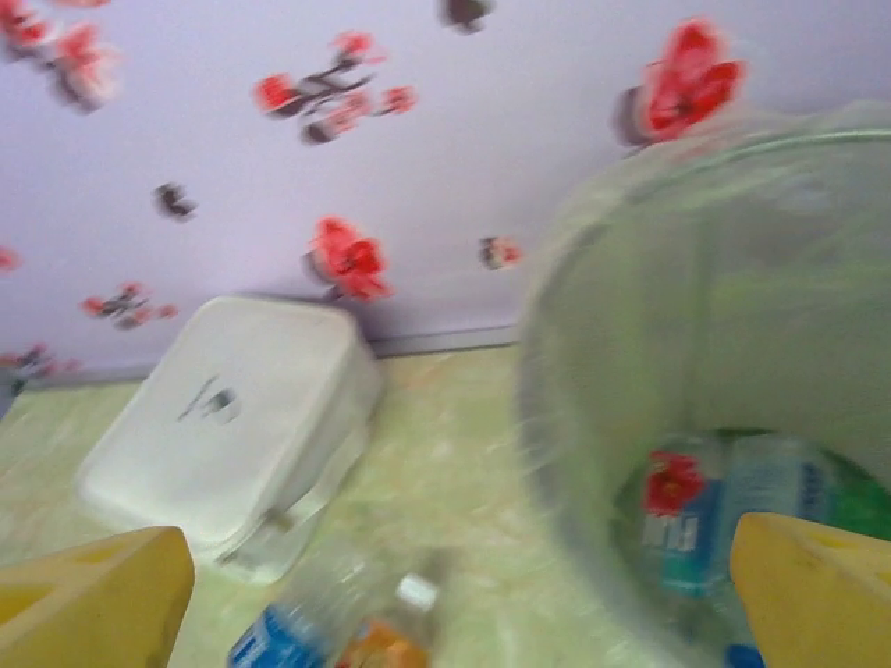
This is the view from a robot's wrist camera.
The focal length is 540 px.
1. How far must I push the gripper forward so the fingertips line up with the bottle near (301, 632), in mm? Format: JSON
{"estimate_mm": 203}
2. Before grasping the blue label near (267, 646), should you move the gripper right? Format: JSON
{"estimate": false}
3. Robot self-check: advance 80 millimetres in gripper direction; still short of the blue label near (267, 646)? Format: JSON
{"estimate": true}
4. Operator check: the bottle near (301, 632) left or right of TCP? Format: JSON
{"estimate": "left"}
5. I'd like to know the vertical offset, gripper frame, from my fingers' line to the blue label near (267, 646). Report lengths in mm. Format: JSON Count down as positive.
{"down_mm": 303}
